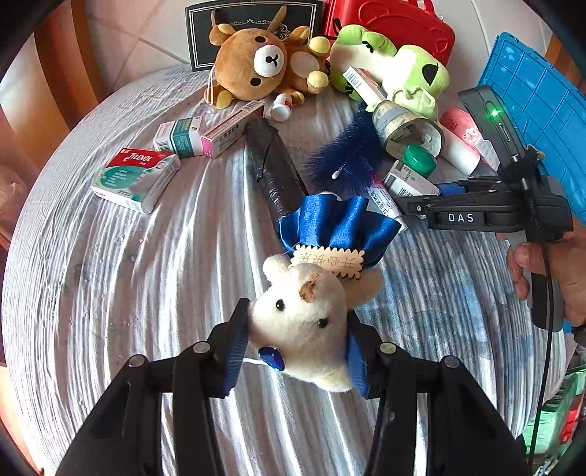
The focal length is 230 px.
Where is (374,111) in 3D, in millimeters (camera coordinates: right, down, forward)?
(102, -169, 228)

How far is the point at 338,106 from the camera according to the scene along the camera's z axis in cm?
30.4

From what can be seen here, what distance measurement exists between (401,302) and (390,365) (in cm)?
12.8

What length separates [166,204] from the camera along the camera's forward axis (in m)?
0.200

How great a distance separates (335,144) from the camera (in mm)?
222

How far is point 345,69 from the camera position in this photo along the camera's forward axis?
0.936 feet

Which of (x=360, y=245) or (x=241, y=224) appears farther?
(x=241, y=224)

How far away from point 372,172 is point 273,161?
10.6cm

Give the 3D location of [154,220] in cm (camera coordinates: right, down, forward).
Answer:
(-13.5, -2.7, 18.9)

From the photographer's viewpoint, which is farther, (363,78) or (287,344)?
(363,78)

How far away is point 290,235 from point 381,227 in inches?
1.96

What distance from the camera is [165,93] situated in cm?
31.6

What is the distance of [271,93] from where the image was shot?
292 mm

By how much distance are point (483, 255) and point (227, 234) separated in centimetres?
30.0

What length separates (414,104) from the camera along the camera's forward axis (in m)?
0.213

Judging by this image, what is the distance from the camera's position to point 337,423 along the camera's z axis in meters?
0.130

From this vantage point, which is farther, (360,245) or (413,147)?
(413,147)

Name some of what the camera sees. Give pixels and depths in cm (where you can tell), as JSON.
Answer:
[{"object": "small white plush", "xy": [300, 326], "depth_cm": 8.2}, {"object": "blue container", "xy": [542, 103]}, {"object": "counter", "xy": [128, 293], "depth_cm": 15.8}]
